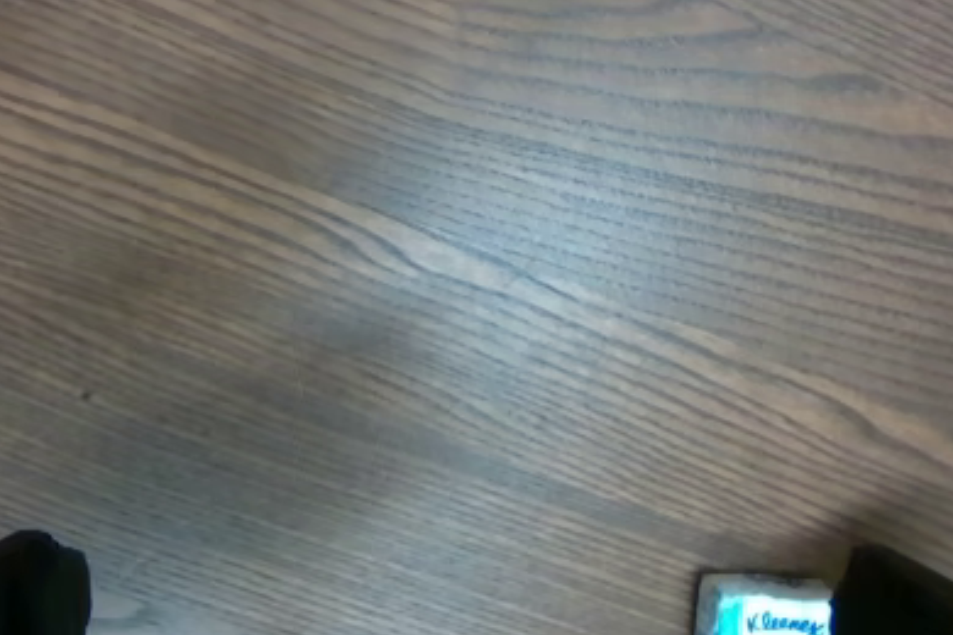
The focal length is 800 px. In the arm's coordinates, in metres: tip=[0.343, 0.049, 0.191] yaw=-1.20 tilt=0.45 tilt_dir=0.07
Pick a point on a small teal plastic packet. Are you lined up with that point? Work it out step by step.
Small teal plastic packet: at (761, 624)
Going straight down, the gripper lands at: (374, 375)
Error right in the picture ≈ 0.140 m
Error up in the picture ≈ -0.089 m
Picture right, in the arm's axes = (cos(yaw), sin(yaw)) = (cos(-1.20), sin(-1.20)) = (0.362, -0.932)
Picture up, in the arm's axes = (-sin(yaw), cos(yaw)) = (0.932, 0.362)
Move = error right × picture right + error up × picture up = 0.140 × (0.362, -0.932) + (-0.089) × (0.932, 0.362) = (-0.032, -0.163) m
Target = tip + move = (0.343, 0.049) + (-0.032, -0.163) = (0.311, -0.114) m
Length of the move = √((-0.032)² + (-0.163)²) = 0.166 m
Lined up (within 0.02 m)? 0.166 ≥ 0.02, so no
